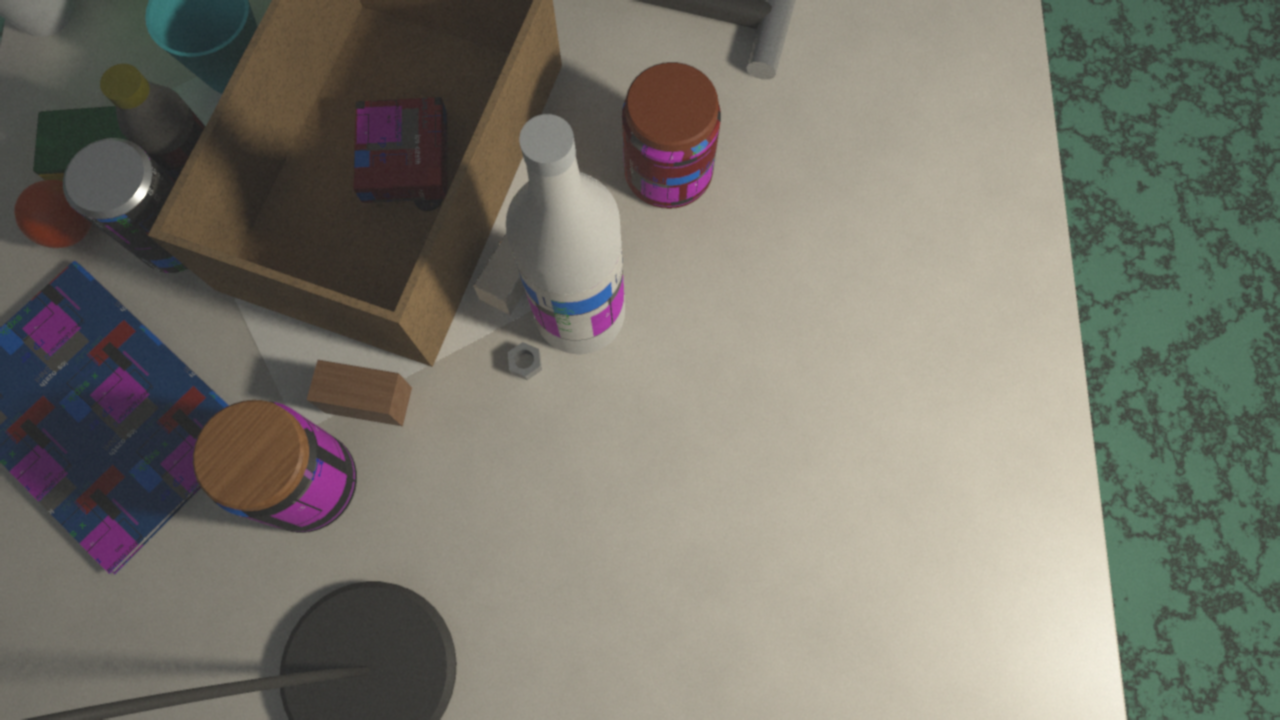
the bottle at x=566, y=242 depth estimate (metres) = 0.638
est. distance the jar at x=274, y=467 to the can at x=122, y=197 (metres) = 0.243
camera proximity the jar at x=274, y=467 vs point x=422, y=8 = jar at x=274, y=467
